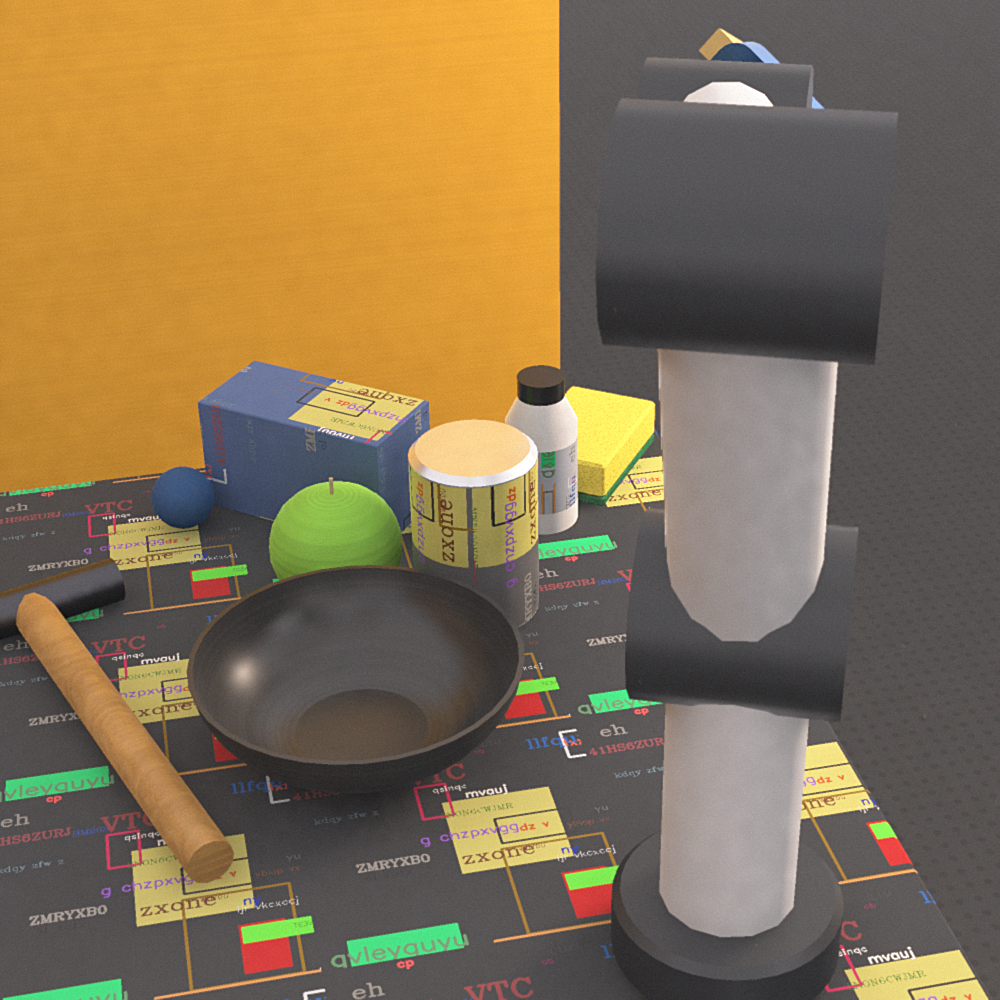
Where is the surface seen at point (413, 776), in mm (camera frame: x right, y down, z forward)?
(-43, 139, 949)

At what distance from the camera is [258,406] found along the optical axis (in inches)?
47.07

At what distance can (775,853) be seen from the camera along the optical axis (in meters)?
0.827

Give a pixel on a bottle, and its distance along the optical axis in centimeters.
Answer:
[553,443], 117.0 centimeters

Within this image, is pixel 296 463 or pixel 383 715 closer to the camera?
pixel 383 715

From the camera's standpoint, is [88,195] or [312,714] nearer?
[312,714]

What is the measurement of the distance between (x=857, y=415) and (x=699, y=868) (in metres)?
2.474

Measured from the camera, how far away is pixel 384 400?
1199 millimetres

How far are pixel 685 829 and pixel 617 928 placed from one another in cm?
7.0

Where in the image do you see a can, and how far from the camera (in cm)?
(478, 510), 105.7 cm

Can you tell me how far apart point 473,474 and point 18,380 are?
63.2 centimetres

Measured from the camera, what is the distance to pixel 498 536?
3.506ft

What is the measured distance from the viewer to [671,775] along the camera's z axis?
824 millimetres

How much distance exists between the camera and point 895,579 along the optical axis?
279.9 cm

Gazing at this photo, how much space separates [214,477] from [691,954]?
522 mm

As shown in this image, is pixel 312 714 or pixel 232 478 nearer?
pixel 312 714

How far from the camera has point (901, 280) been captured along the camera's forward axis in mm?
3693

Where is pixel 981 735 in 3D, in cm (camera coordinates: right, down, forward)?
(63.2, 30.9, 248.1)

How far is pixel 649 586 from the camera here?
0.761 m
